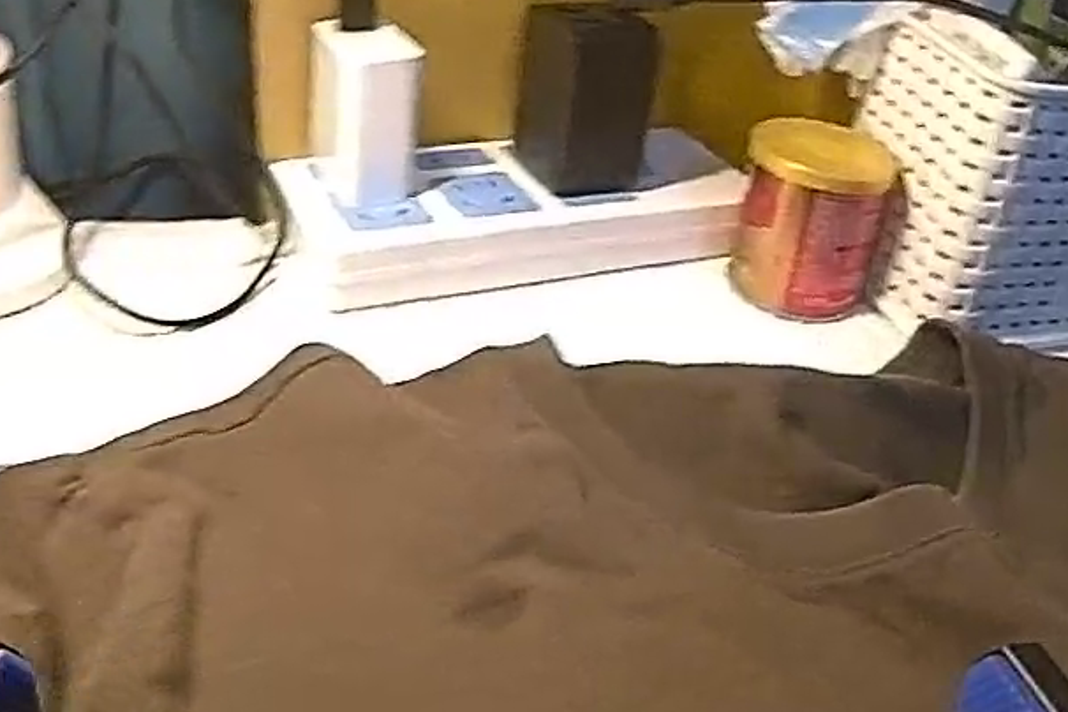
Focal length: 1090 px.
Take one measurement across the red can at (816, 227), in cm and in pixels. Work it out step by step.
Physical span ≈ 7.8 cm
Edge pixels: (803, 322), (831, 123)
Span in pixels = √((831 - 803)² + (322 - 123)²) = 201 px
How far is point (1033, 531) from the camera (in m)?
0.308
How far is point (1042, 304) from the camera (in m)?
0.391
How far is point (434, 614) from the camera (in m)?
0.259
